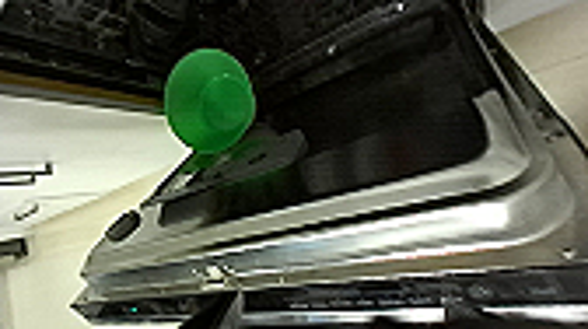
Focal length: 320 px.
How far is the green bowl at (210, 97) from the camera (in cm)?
47.1
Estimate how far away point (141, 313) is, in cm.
36.3
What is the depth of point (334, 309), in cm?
23.5
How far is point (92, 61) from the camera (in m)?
0.566
